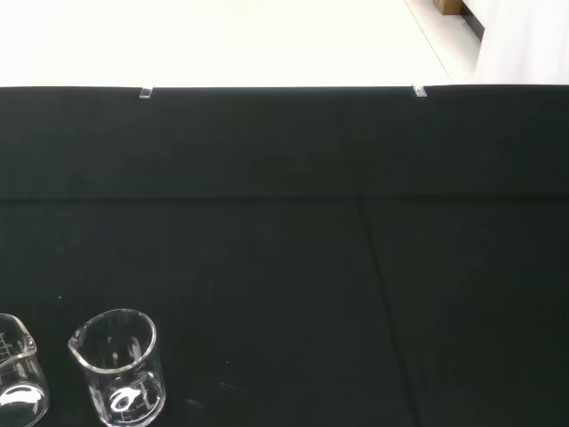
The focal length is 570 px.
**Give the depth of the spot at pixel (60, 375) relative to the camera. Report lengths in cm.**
57.4

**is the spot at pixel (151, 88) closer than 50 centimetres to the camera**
No

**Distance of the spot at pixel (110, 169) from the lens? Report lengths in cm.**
84.2

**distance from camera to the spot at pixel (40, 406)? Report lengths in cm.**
54.4

